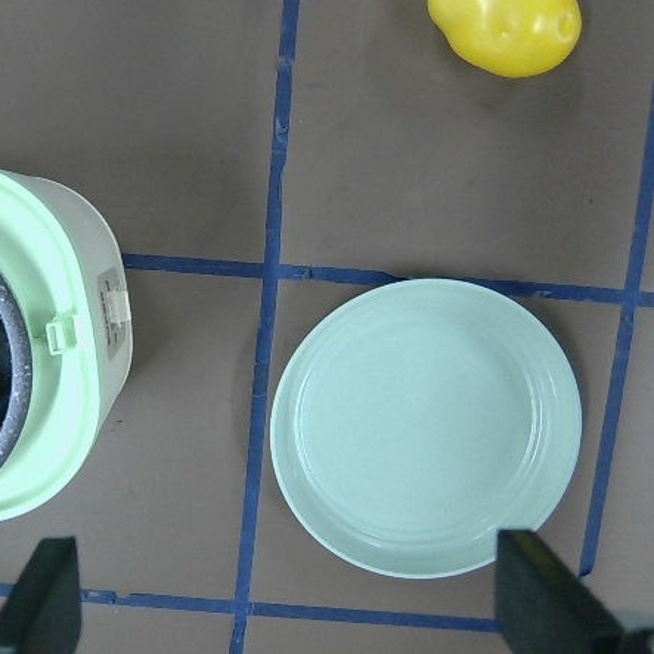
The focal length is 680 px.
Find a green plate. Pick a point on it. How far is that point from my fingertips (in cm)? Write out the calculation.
Where the fingertips would meet: at (284, 551), depth ≈ 16.0 cm
Green plate: at (427, 421), depth ≈ 45.8 cm
Ahead = object depth - fingertip depth = 45.8 - 16.0 = 29.8 cm
Right of the fingertips ≈ 11.7 cm
Down from the fingertips ≈ 2.5 cm
Distance = √(ahead² + right² + down²) = √(29.8² + 11.7² + 2.5²) = 32.1 cm
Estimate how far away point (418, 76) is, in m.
0.43
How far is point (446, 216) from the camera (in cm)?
44.6
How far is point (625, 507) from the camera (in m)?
0.47
